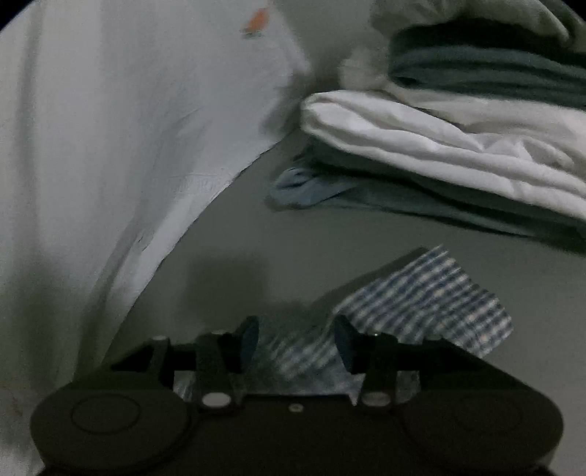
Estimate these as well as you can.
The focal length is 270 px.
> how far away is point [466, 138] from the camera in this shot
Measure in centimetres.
15.8
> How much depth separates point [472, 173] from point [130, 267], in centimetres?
19.6
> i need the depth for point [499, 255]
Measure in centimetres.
18.3
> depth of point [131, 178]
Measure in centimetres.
31.7
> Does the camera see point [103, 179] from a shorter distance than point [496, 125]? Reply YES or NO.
NO
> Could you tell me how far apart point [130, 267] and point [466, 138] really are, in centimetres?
44.5
